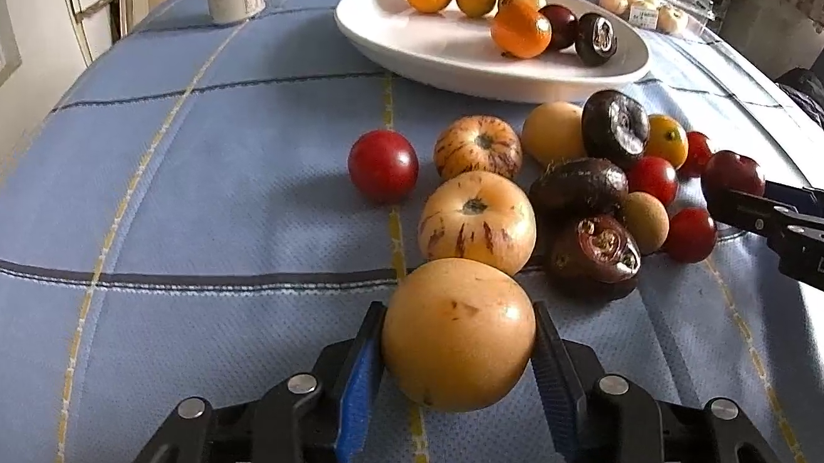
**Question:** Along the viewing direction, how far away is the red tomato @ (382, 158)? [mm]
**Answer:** The red tomato @ (382, 158) has a depth from the camera of 162 mm.

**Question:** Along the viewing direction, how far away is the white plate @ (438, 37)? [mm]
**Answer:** The white plate @ (438, 37) has a depth from the camera of 298 mm.

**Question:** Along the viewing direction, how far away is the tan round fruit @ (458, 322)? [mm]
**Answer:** The tan round fruit @ (458, 322) has a depth from the camera of 93 mm.

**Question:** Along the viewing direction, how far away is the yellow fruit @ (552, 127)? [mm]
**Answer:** The yellow fruit @ (552, 127) has a depth from the camera of 188 mm.

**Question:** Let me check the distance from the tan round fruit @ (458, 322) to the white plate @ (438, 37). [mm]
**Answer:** distance from the tan round fruit @ (458, 322) to the white plate @ (438, 37) is roughly 270 mm

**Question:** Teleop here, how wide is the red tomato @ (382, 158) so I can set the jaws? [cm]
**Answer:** Edge to edge, the red tomato @ (382, 158) spans 3.3 cm.

